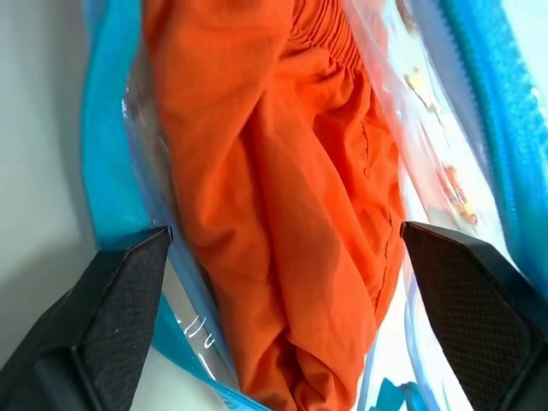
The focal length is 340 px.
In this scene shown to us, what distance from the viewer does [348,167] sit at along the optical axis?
162 millimetres

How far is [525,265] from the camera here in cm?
6.5

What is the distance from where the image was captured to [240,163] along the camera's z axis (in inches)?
4.08

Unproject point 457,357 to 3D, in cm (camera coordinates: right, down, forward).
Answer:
(4.2, 3.4, 7.5)

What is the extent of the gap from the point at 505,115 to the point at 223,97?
65 mm

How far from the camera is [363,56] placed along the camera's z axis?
0.18 m

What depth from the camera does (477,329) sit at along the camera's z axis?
0.225 feet

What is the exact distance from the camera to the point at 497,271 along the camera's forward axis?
65mm

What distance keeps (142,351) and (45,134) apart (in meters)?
0.06

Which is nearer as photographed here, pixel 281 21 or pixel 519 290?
pixel 519 290

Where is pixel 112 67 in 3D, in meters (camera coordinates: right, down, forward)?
(-0.038, -0.034, 0.082)

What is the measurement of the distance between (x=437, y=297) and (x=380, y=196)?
0.340 feet

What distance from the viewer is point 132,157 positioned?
91 mm

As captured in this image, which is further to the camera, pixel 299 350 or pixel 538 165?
pixel 299 350

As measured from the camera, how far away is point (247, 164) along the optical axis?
10.5 cm

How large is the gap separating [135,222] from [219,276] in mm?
30

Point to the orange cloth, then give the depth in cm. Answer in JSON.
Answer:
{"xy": [282, 154], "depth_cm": 10.4}
